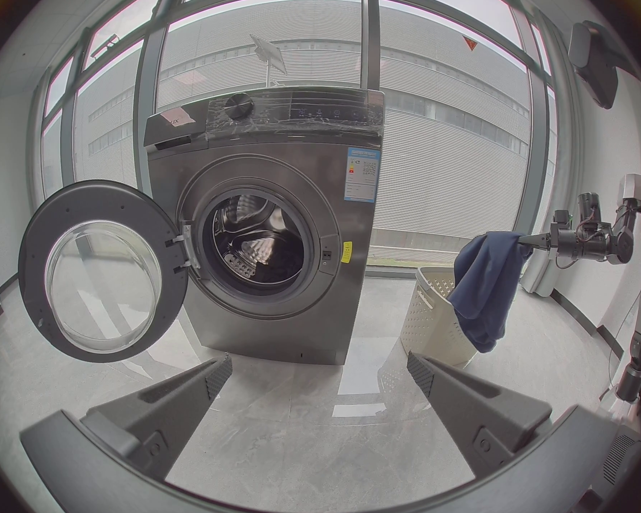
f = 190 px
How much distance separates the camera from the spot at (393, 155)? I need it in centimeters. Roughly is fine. That's 105 centimeters.
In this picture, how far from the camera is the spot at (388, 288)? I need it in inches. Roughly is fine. Close to 46 inches.
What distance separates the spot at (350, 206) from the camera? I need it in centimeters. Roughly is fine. The camera is 40 centimeters from the spot at (350, 206).
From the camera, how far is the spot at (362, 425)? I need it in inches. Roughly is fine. 18 inches, roughly.
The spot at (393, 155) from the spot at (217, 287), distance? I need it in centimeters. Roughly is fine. Estimated: 118 centimeters.
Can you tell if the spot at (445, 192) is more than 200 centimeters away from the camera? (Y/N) N
